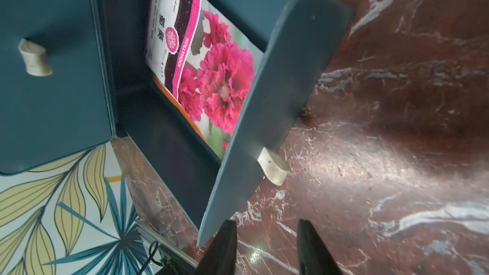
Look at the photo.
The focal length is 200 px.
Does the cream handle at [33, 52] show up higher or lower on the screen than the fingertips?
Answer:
Higher.
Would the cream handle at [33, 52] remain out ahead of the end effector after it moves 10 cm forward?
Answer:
No.
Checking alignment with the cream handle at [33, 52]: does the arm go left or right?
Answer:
left
